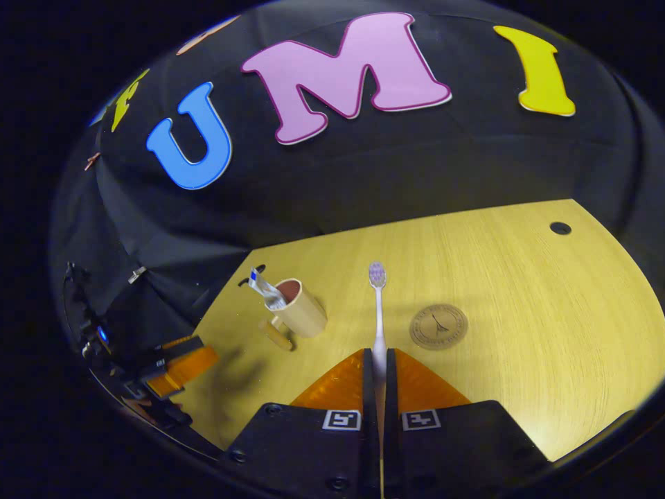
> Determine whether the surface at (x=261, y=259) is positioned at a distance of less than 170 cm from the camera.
Yes
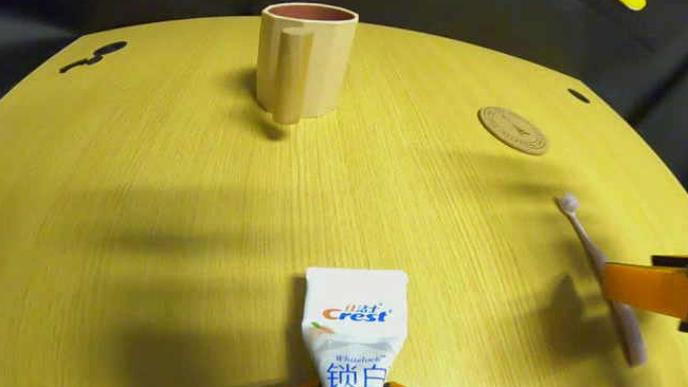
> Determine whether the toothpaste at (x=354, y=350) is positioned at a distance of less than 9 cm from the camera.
No
